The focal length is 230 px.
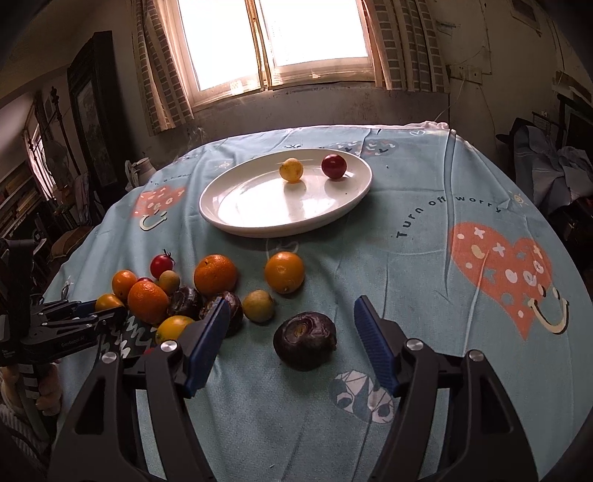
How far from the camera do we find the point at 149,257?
28.7cm

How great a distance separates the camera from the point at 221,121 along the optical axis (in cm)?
112.7

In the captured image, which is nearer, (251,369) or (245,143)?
(251,369)

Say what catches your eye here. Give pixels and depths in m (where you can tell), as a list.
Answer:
- dark purple fruit (305, 345): 0.138 m
- white plate (259, 223)

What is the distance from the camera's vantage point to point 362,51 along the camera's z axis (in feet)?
2.508

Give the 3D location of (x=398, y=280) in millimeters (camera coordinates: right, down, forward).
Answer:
(91, 34, 182)

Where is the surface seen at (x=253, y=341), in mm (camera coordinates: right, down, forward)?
(-33, 80, 170)

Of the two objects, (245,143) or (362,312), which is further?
(245,143)

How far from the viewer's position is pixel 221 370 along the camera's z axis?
0.152 meters

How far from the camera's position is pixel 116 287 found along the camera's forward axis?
21.1 centimetres

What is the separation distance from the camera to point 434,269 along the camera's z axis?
0.585 ft

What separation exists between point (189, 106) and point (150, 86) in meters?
0.278

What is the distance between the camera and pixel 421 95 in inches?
31.36

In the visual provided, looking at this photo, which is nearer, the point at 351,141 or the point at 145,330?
the point at 145,330

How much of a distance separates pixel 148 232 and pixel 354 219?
1.101 ft

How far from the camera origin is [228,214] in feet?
1.037

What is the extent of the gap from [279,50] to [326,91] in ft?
1.068

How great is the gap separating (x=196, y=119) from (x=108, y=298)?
50.73 inches
